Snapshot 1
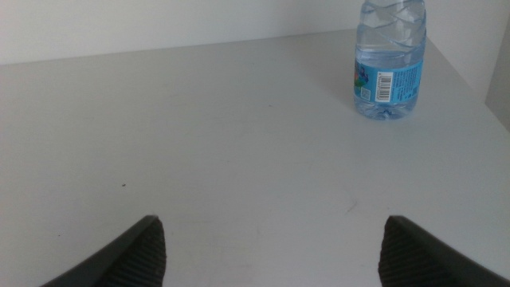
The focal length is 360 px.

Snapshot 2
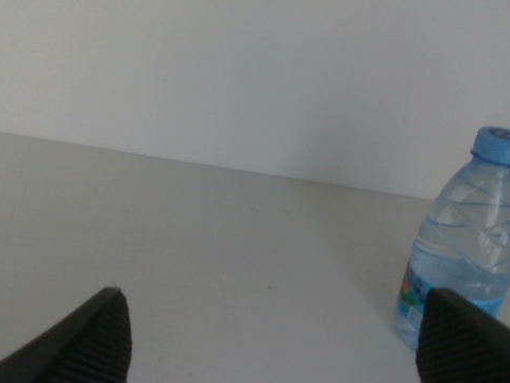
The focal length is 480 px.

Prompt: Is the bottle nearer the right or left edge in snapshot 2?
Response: Right

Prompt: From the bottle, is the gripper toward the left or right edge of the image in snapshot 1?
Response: Left

